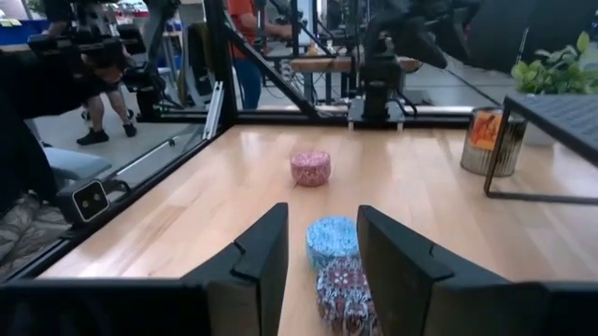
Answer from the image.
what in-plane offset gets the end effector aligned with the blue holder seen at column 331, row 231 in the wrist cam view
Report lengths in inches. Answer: 0.8 in right and 4.4 in down, roughly.
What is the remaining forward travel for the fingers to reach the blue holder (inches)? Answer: Around 6.6 in to go.
